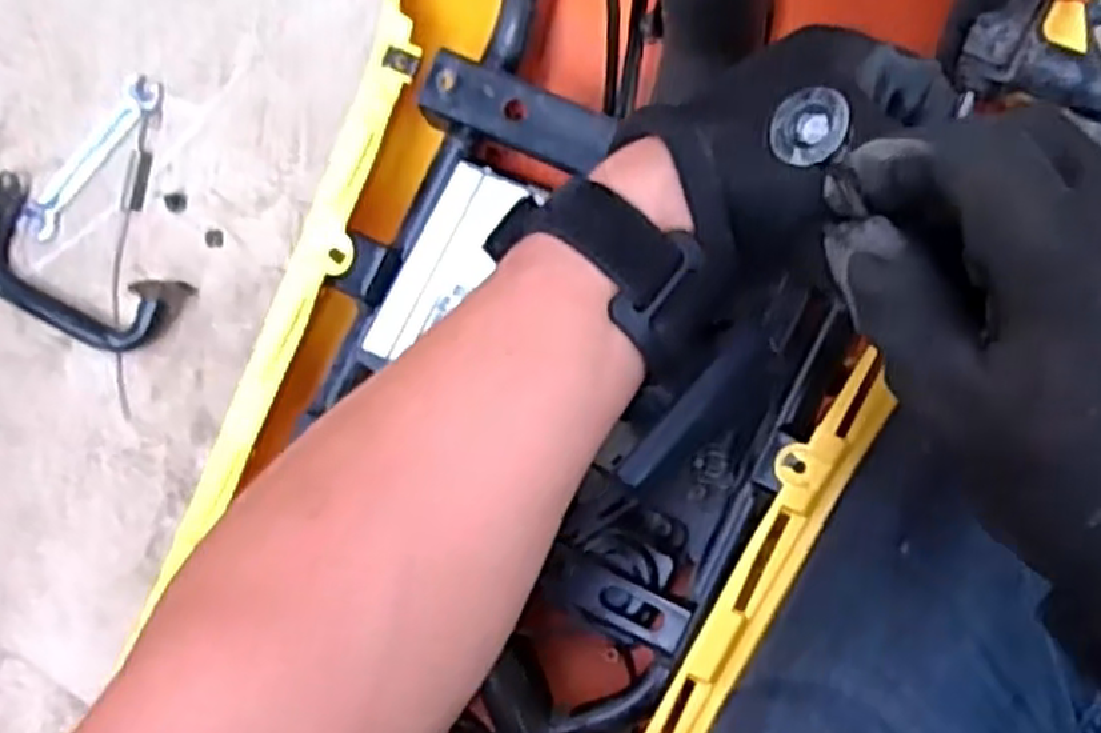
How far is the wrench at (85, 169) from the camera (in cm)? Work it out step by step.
Opposite edges: (157, 82), (29, 233)
Actual span across the view ≈ 13.2 cm
Apparent span = √((157 − 29)² + (233 − 82)²) = 198 px
Focal length ≈ 1050 px
Distance from the camera = focal length × actual span ÷ apparent span = 1050 × 13.2 ÷ 198 = 70.0 cm
